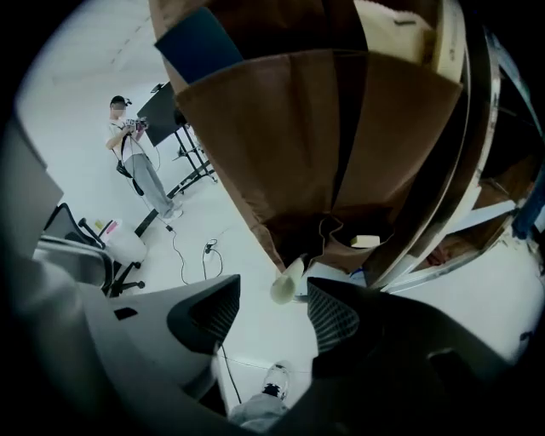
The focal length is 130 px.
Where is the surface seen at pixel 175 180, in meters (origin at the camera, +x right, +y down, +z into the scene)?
(-1.990, -0.731, 2.199)

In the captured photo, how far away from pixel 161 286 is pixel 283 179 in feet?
4.097

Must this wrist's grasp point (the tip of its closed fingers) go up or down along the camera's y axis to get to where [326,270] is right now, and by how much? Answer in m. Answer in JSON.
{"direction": "down", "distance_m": 0.132}

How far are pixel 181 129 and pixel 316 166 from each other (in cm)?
285.6

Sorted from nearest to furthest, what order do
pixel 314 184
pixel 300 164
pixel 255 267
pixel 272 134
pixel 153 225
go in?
pixel 272 134, pixel 300 164, pixel 314 184, pixel 255 267, pixel 153 225

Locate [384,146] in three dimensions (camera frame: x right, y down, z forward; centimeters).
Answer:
(8.4, -5.3, 7.1)

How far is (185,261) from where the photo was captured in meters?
0.867

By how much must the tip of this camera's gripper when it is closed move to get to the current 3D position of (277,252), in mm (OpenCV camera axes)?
(13, 4, 92)

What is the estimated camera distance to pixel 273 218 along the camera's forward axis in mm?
186

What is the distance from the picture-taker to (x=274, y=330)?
1.347ft

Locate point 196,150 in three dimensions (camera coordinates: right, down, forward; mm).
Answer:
(-1320, -1141, 1860)

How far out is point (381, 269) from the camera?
0.805 feet

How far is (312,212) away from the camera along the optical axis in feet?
0.598

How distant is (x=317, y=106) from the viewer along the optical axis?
0.067 meters

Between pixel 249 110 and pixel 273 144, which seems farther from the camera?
pixel 273 144

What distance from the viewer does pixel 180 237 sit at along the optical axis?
3.641 ft

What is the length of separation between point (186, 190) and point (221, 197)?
1258 mm

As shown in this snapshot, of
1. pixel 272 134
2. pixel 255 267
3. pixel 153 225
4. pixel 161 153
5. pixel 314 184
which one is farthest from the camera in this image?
pixel 161 153

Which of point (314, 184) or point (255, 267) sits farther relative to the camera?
point (255, 267)

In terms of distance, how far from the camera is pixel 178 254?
3.107 ft

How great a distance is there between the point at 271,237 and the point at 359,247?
0.129m

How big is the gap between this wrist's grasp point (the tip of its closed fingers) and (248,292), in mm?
576

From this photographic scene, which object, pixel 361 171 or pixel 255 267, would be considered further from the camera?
pixel 255 267

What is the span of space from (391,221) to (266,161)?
20.2 cm

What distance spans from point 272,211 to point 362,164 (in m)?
0.115

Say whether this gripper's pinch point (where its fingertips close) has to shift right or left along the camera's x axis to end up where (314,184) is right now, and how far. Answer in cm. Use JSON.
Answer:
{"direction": "right", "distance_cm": 5.2}

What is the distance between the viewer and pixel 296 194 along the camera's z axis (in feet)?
0.474
